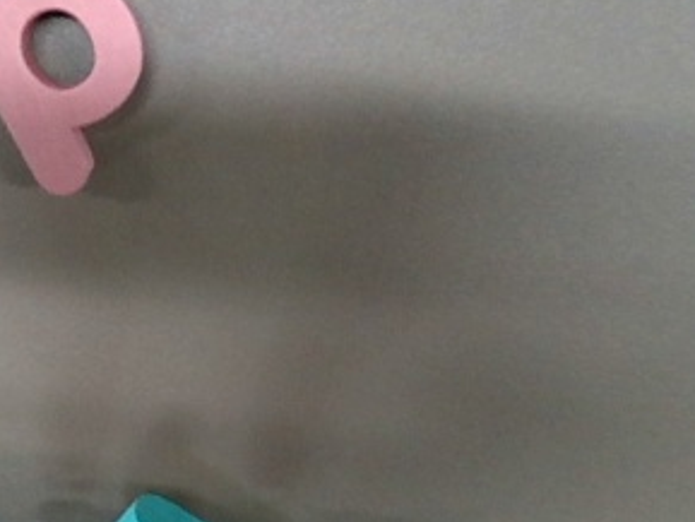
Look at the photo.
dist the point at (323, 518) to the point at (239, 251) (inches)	2
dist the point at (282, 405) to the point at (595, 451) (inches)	2
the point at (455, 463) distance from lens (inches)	7
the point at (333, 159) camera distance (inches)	6
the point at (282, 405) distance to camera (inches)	6
